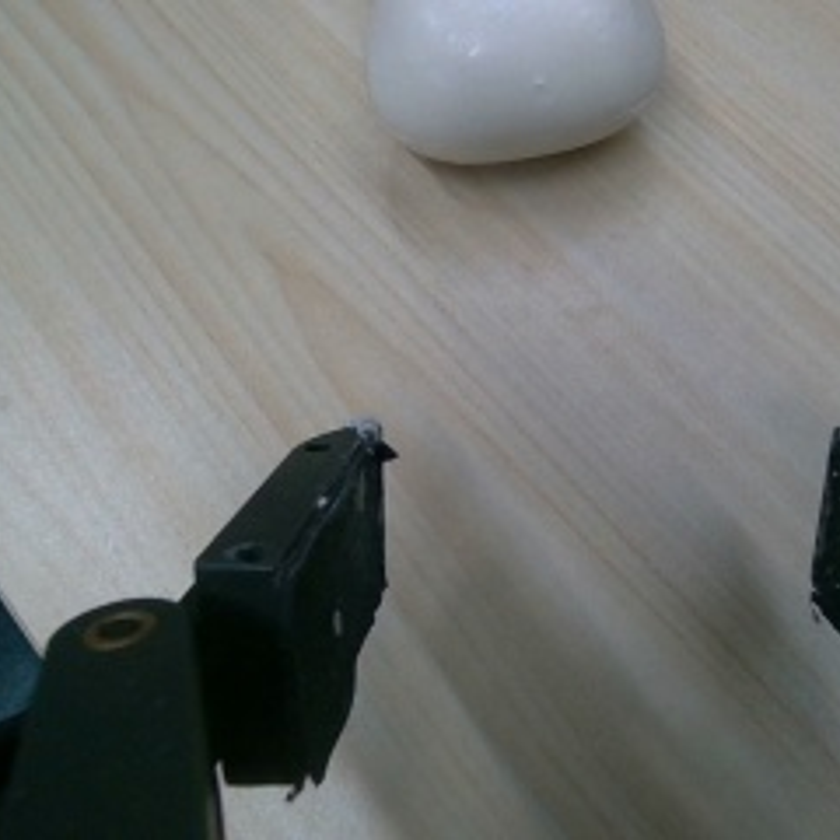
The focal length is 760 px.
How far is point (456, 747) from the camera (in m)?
0.11
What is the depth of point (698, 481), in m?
0.13
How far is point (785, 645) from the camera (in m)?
0.12
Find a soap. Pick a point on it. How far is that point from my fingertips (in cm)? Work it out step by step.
Where the fingertips would meet: pixel (587, 463), depth ≈ 11.2 cm
Soap: pixel (519, 71), depth ≈ 11.9 cm
Forward = object depth − fingertip depth = 11.9 − 11.2 = 0.7 cm
Right of the fingertips ≈ -1.0 cm
Down from the fingertips ≈ -6.1 cm
Distance = √(forward² + right² + down²) = √(0.7² + (-1.0)² + (-6.1)²) = 6.2 cm
